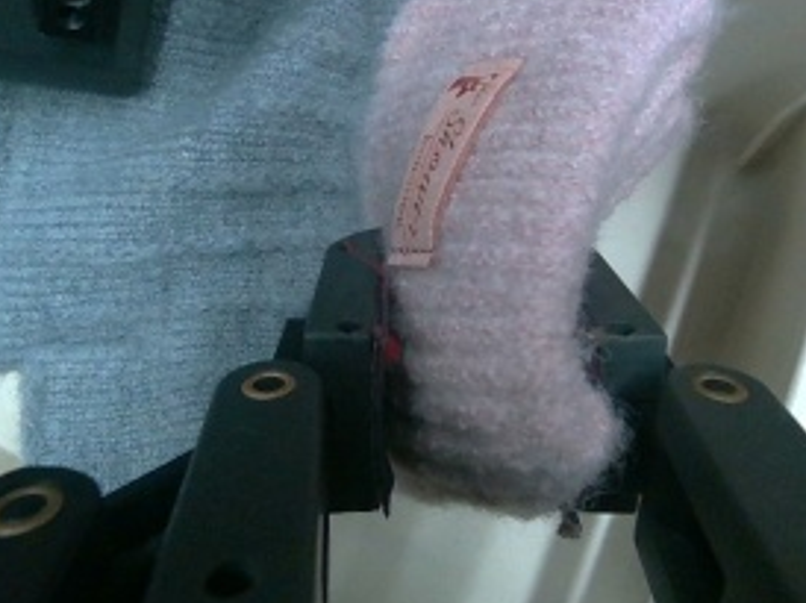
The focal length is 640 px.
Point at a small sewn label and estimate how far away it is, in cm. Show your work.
Pixel: (451, 160)
Edges: (395, 267), (487, 63)
Apparent span = sqrt((487 - 395)^2 + (267 - 63)^2) = 224 px
True span: about 2.9 cm
Depth = focal length * true span / apparent span = 640 * 2.9 / 224 = 8.3 cm
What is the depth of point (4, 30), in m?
0.08
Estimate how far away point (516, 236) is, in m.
0.08
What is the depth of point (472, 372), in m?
0.08
